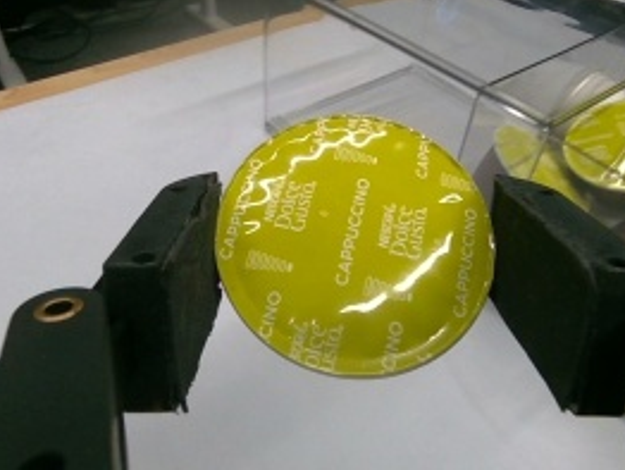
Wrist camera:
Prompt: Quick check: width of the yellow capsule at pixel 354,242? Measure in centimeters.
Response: 5.0 cm.

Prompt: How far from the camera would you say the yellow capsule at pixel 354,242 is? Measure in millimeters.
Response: 92 mm.

